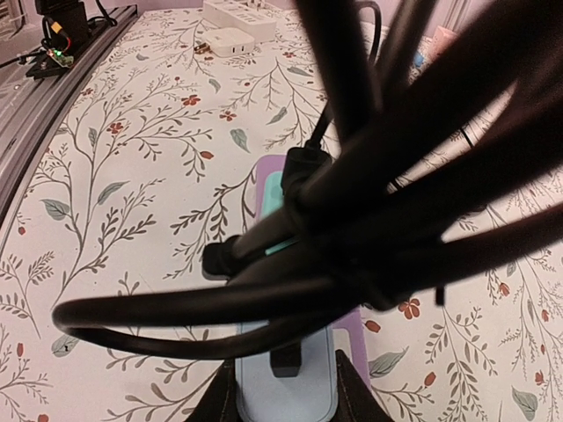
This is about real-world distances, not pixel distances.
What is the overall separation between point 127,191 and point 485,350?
0.885 ft

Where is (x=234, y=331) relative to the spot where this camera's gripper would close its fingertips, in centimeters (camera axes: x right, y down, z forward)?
(-2.7, 1.2, 5.6)

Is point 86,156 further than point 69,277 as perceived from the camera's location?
Yes

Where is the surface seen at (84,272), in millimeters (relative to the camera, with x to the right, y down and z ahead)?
(-121, 39, 153)

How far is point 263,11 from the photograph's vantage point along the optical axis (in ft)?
1.564

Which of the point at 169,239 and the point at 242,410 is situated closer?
the point at 242,410

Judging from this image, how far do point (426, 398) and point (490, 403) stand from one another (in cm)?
5.2

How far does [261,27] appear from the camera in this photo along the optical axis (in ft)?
1.164

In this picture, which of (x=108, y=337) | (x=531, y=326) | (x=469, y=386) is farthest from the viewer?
(x=531, y=326)

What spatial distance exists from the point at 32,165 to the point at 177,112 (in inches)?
5.66

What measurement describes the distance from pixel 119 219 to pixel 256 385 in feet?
0.500

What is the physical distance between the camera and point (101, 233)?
0.171 m

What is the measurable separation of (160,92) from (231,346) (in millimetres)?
280

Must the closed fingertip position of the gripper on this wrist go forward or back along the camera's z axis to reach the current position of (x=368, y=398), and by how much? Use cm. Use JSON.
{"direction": "back", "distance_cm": 3.1}

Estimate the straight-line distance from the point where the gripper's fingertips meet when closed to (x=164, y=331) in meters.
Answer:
0.081

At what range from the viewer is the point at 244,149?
9.18 inches

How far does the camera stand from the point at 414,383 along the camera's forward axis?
0.455ft

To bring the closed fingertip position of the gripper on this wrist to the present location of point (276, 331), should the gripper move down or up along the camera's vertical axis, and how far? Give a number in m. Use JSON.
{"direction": "up", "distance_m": 0.027}

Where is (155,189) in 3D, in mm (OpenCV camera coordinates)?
(-90, -14, 198)

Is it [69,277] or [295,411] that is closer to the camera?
[295,411]

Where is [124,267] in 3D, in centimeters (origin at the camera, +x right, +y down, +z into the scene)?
(-9.5, 3.5, 16.0)

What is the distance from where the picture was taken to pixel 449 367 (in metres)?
0.145

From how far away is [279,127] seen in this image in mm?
256

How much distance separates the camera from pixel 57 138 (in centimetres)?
21.8

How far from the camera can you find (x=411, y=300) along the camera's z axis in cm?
17.1

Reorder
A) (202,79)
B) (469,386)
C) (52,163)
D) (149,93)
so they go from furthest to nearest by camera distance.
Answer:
(202,79), (149,93), (52,163), (469,386)

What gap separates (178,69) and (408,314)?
1.079 feet
